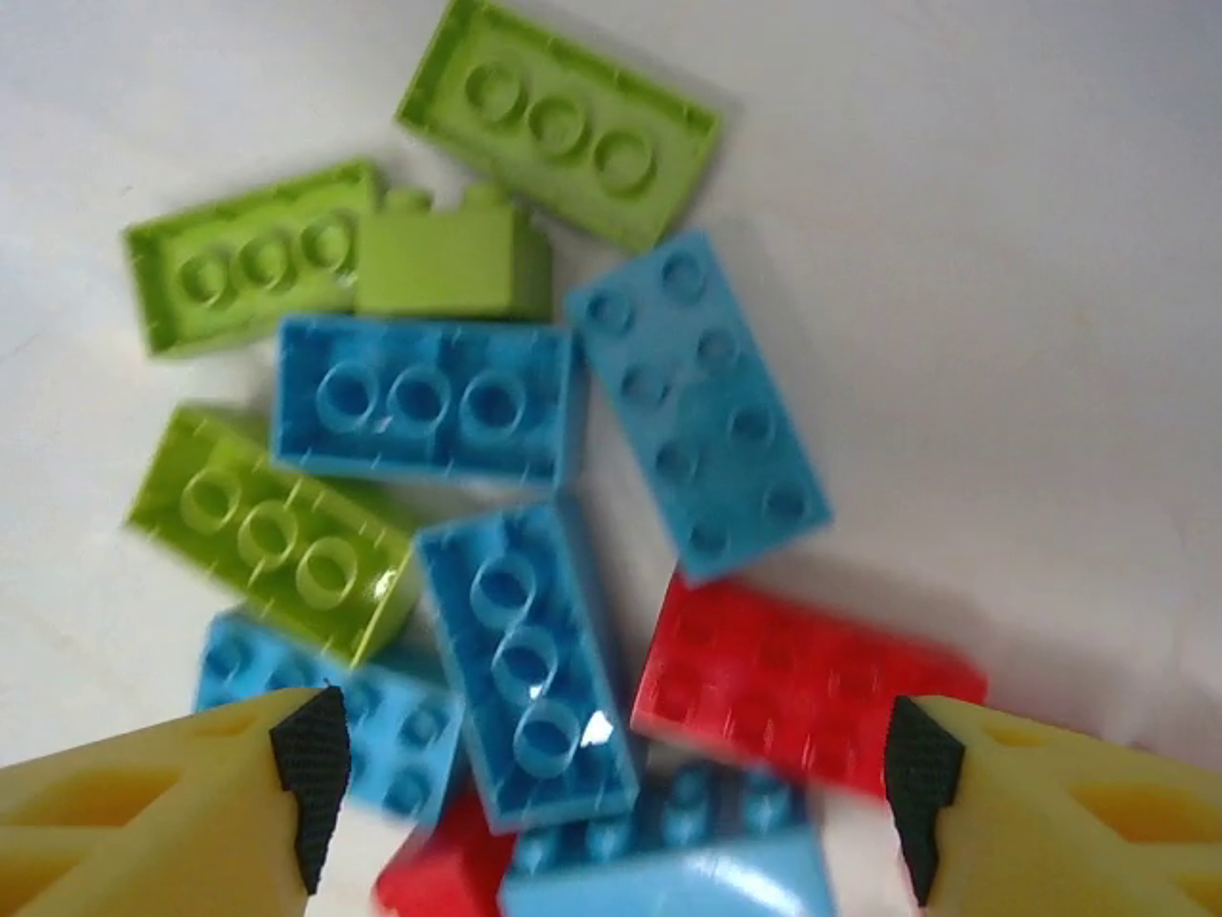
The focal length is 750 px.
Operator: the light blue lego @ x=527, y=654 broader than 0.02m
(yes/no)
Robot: yes
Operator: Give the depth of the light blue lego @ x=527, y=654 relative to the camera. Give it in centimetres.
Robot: It's roughly 15.7cm from the lens.
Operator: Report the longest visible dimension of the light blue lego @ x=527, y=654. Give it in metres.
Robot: Probably 0.065m.
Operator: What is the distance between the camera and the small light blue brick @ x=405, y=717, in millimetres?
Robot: It's roughly 160mm from the lens.
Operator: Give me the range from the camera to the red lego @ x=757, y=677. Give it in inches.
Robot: 5.9in.
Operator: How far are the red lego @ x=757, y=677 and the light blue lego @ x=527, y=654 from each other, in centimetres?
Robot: Around 4.7cm.
